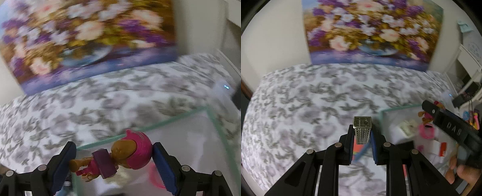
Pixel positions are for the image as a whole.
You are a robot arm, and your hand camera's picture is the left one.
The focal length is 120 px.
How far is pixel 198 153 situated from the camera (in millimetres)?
186

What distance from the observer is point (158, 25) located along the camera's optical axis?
29.1cm

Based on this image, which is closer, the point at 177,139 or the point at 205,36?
the point at 177,139

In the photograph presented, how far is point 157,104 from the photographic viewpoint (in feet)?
0.91

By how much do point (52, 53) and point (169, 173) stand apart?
15.76 inches

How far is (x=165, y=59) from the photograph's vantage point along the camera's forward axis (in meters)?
0.36

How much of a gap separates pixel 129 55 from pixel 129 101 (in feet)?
0.48

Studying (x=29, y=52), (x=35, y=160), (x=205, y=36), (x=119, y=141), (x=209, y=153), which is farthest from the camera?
(x=205, y=36)

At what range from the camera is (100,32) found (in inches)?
11.83

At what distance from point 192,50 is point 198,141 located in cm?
38.9

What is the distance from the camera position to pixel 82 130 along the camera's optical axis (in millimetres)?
268

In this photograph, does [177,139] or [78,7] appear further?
[78,7]

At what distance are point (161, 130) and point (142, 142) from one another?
0.474 ft

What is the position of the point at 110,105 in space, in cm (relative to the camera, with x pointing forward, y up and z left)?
(29.9, -1.9, 2.4)

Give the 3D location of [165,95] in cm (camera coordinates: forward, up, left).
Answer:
(28.4, 0.7, -10.9)

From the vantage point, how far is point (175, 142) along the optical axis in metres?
0.21

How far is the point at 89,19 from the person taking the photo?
27.2 cm
